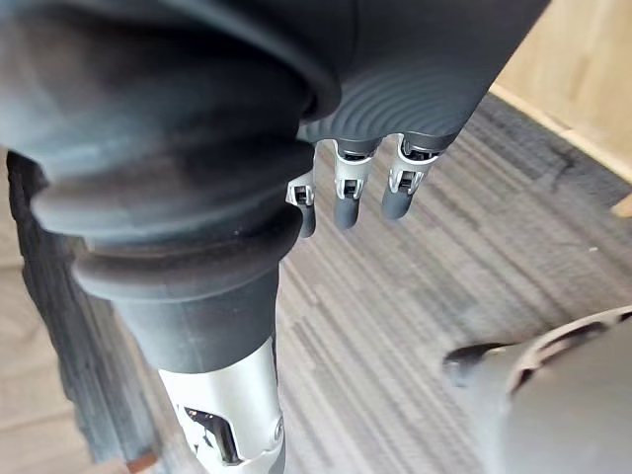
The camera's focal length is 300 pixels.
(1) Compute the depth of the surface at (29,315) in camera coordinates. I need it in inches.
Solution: Approximately 37.2 in.
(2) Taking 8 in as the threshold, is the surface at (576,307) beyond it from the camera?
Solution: yes
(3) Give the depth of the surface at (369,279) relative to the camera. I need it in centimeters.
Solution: I'd estimate 66.1 cm.
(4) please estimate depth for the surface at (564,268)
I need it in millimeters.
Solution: Around 504 mm.
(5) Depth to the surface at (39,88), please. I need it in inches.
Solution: 1.5 in.
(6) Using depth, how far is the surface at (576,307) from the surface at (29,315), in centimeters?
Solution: Close to 142.2 cm.
